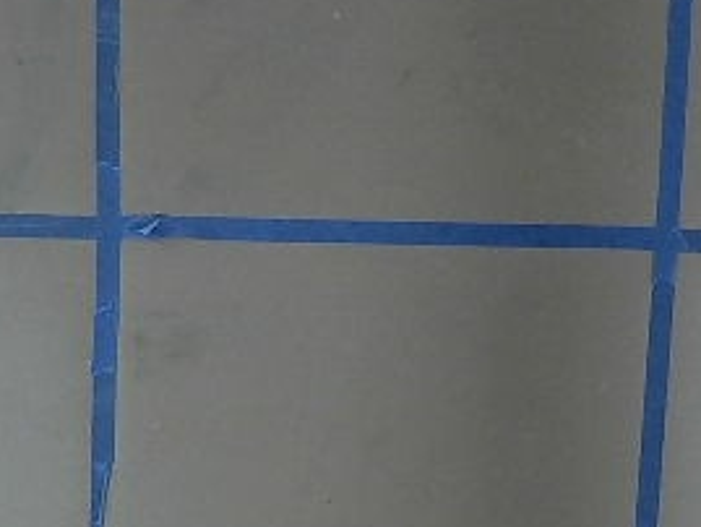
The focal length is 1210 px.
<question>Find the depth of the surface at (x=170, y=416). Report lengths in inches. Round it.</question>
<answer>20 in.</answer>
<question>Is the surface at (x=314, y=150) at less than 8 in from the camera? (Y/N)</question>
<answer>N.</answer>
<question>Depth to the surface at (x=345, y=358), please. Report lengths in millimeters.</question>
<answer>516 mm.</answer>
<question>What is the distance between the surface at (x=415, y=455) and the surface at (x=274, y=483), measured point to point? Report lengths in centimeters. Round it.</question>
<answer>6 cm.</answer>
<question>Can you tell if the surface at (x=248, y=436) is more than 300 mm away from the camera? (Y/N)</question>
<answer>Y.</answer>
